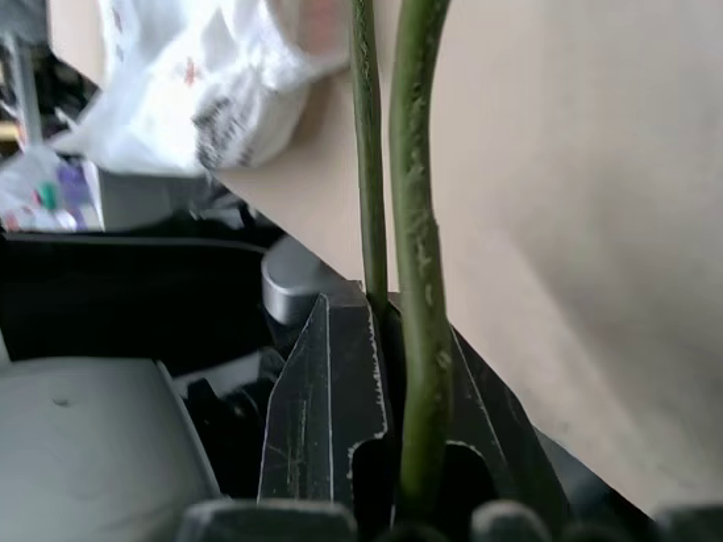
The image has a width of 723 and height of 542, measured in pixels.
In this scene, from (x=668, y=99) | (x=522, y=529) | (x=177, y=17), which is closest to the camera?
(x=522, y=529)

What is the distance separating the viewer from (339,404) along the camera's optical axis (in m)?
0.061

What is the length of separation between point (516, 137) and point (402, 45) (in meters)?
0.072

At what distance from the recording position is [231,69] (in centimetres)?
17.3

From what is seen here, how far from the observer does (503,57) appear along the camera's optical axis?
12.0 cm

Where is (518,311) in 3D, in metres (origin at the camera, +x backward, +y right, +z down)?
(-0.129, 0.038, 0.010)

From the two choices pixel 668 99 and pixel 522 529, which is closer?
pixel 522 529

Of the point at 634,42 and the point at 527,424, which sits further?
the point at 634,42

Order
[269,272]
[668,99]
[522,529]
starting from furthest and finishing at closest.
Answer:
1. [269,272]
2. [668,99]
3. [522,529]

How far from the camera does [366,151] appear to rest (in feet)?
0.290

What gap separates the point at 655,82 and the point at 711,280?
0.038 metres

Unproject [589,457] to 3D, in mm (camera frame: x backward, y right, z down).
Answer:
(-121, 52, 43)

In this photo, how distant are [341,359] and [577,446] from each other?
0.082 m

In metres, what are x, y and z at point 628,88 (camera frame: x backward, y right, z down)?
(-0.101, 0.051, -0.035)

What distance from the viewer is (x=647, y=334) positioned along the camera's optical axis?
106 mm

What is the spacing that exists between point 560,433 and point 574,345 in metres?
0.023

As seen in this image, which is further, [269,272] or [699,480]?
[269,272]

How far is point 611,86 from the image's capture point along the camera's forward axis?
10.3 centimetres

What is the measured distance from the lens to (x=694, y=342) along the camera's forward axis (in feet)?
0.327

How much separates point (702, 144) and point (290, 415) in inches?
3.34

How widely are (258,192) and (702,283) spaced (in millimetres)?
171

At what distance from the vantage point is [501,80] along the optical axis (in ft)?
0.400

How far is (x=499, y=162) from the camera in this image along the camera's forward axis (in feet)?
0.414
